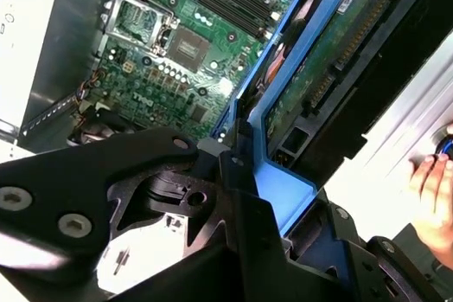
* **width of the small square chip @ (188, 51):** 4.1 cm
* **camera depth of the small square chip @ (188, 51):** 40.6 cm
